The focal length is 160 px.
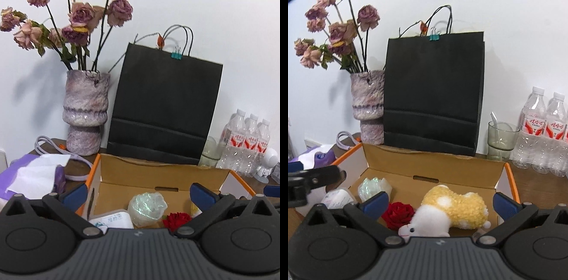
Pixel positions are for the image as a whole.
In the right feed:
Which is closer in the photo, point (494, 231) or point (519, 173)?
point (494, 231)

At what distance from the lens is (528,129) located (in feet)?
1.14

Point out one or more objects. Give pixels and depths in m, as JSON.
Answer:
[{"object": "tabletop", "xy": [548, 189], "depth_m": 0.302}, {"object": "red rose", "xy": [399, 215], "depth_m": 0.223}, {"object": "plush toy", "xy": [458, 211], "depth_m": 0.207}, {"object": "open cardboard box", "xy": [432, 172], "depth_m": 0.343}]

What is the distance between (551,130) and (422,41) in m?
0.39

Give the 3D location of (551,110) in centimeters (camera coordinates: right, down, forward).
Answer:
(31.6, -8.6, 32.1)

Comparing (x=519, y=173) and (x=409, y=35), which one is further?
(x=409, y=35)

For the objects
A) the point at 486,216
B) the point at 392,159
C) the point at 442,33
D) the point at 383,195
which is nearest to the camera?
the point at 383,195

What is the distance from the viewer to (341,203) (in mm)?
216

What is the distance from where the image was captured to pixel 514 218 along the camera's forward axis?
63 millimetres

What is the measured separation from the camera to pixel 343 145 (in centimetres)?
50.2

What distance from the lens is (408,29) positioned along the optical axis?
1.393ft

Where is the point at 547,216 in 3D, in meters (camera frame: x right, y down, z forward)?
(0.067, 0.041, 0.063)

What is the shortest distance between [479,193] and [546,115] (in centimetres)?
26.5

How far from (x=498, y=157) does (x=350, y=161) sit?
1.212 feet

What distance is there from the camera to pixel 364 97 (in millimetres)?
440

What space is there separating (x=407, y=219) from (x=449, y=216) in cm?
6.6

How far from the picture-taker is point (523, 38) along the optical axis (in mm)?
310

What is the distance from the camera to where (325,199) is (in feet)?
0.73
